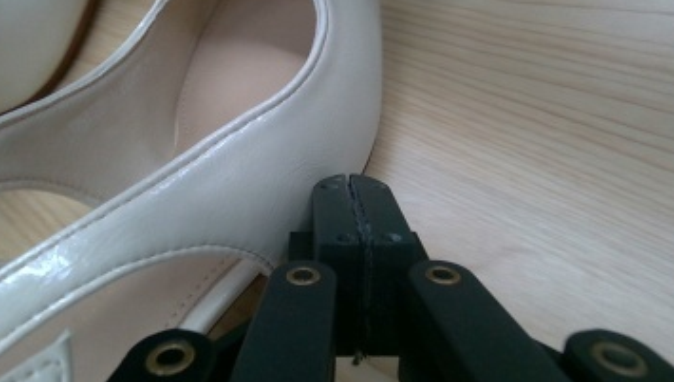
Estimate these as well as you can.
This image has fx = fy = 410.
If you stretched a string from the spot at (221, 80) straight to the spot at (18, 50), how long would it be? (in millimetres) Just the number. 84
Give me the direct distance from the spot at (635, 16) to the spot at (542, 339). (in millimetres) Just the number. 100
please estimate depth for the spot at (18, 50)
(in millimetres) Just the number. 158
